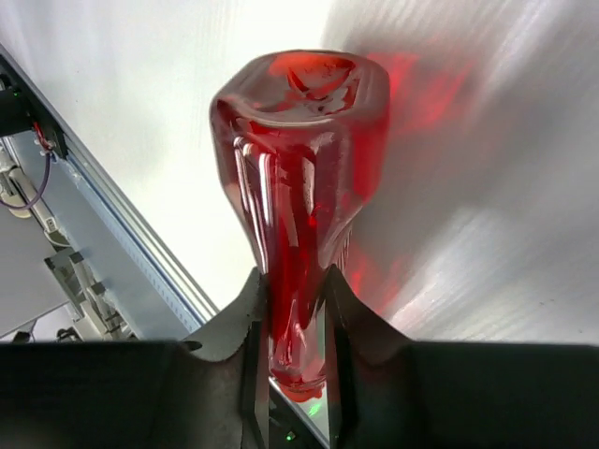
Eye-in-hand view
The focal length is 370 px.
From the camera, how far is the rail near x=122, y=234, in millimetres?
536mm.
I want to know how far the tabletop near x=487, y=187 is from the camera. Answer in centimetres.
14.0cm.
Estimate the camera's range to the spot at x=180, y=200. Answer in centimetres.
34.4cm.
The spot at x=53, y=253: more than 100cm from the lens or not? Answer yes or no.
Yes.
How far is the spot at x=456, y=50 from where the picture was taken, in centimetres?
12.6cm.
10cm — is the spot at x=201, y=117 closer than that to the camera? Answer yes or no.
No.
